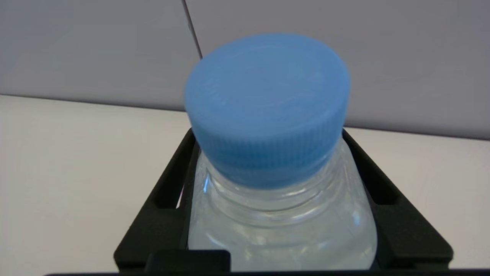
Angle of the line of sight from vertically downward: 41°
